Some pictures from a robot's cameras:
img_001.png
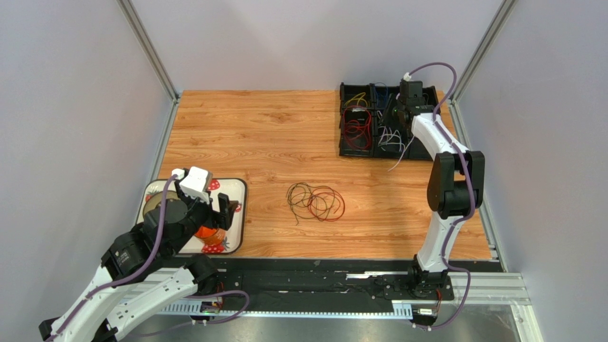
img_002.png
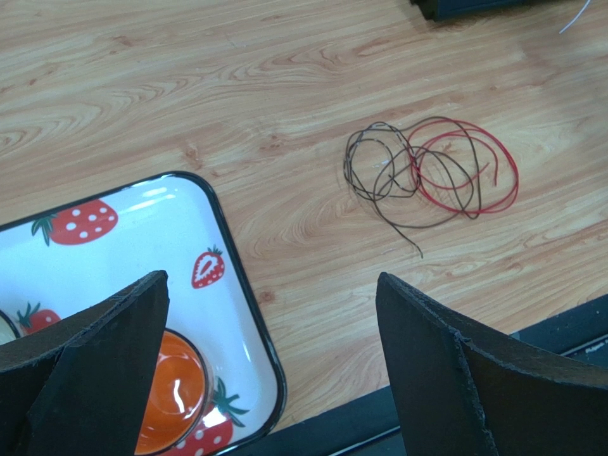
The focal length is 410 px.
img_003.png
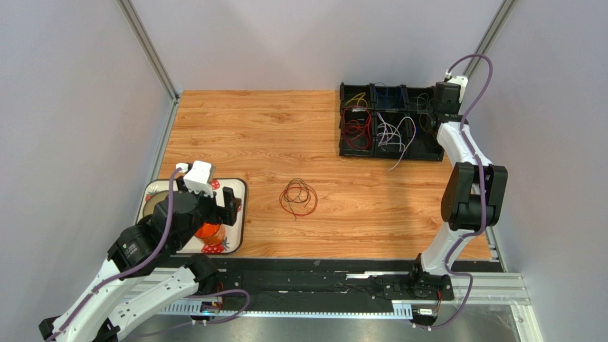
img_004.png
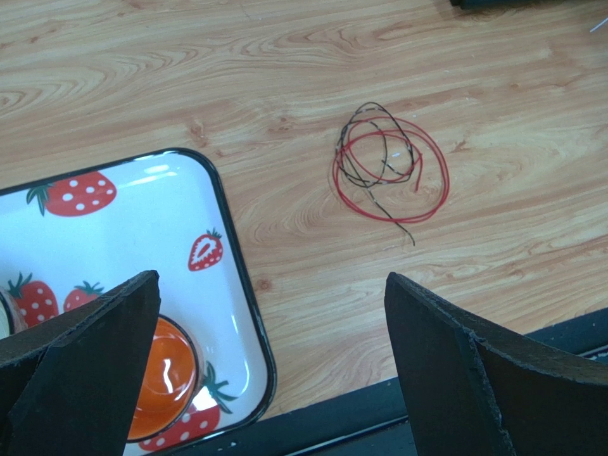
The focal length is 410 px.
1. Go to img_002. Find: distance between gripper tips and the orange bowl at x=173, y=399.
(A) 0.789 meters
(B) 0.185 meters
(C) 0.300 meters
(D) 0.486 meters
B
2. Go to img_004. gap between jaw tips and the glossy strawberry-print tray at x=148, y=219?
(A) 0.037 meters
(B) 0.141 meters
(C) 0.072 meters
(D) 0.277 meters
D
